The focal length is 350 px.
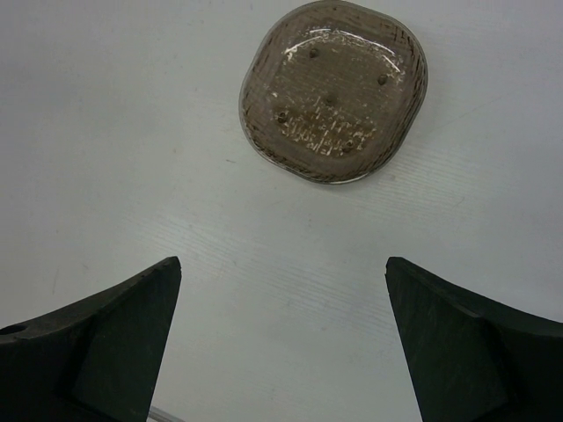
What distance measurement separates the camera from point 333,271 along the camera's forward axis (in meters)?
0.31

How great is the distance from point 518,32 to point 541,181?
0.394ft

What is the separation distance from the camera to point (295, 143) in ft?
0.95

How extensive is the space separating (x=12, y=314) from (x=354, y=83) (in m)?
0.46

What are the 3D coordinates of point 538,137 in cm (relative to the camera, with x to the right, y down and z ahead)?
(20.1, -6.0, 27.1)

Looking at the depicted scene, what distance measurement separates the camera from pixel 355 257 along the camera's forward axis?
0.31m

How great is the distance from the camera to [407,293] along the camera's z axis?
124 mm

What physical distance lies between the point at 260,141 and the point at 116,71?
0.20 meters

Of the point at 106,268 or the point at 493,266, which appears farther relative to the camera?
the point at 106,268

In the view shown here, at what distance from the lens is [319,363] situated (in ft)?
1.04

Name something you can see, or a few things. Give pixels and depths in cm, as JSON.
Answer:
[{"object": "smoky grey-brown plate", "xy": [333, 90], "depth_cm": 29.0}]

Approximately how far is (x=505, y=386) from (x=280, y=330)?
0.891 ft

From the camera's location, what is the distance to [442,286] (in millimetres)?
105

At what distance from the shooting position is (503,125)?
10.92 inches

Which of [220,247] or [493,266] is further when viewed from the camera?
[220,247]

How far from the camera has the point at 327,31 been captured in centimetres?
28.5

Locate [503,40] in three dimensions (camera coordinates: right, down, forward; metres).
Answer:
(0.176, -0.140, 0.276)

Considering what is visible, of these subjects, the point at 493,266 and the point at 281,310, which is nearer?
the point at 493,266
